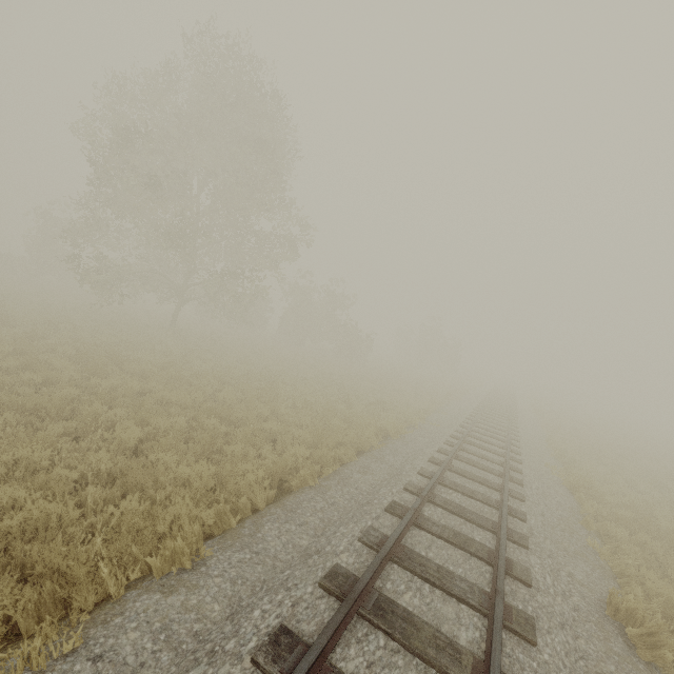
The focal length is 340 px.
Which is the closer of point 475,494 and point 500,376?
point 475,494

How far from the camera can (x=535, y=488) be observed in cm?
990

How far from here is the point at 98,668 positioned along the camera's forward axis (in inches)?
115

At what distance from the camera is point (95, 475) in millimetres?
6121

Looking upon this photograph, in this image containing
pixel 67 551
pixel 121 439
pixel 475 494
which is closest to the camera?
pixel 67 551

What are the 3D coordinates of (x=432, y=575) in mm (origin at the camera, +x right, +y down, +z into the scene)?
(1377, 3445, 4867)

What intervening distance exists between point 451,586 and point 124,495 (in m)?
5.57

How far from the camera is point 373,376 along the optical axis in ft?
83.1

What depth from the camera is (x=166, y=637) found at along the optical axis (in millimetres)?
3314

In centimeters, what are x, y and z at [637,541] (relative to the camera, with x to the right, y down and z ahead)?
(765, 521, 858)

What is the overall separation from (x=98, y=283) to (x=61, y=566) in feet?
64.7

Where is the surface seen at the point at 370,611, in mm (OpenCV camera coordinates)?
(392, 3240, 3980)

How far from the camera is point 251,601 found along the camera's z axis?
3.89m

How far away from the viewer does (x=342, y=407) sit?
14109 millimetres

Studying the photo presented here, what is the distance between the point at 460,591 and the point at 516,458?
8774 millimetres

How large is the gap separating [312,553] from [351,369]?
877 inches

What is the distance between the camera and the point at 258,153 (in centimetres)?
1756

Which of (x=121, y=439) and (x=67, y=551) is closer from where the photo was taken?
(x=67, y=551)

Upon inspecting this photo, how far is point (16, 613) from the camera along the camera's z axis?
3.56 metres

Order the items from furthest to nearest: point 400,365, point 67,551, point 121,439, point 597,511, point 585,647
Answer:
point 400,365, point 597,511, point 121,439, point 585,647, point 67,551

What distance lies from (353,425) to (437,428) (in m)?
4.45

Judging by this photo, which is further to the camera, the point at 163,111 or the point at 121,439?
the point at 163,111

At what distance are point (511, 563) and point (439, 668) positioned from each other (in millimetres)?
2833
